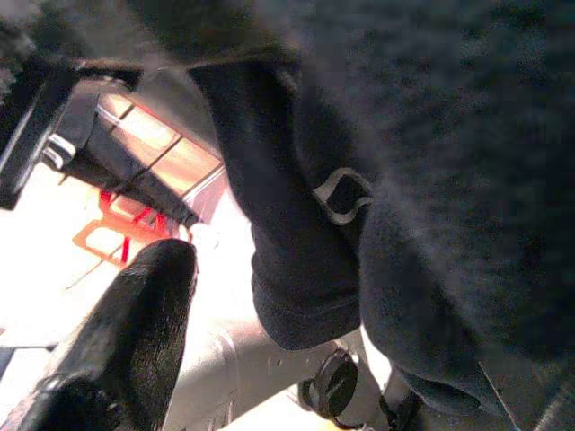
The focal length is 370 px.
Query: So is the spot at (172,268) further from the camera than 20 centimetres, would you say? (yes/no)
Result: No.
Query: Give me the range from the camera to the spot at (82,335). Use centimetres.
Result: 6.3 centimetres.
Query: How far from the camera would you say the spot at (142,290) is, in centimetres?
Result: 7.3 centimetres.
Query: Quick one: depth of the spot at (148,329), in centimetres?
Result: 6.8 centimetres.
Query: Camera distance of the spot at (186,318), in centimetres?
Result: 8.8 centimetres.
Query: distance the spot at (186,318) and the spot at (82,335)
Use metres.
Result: 0.028 metres.
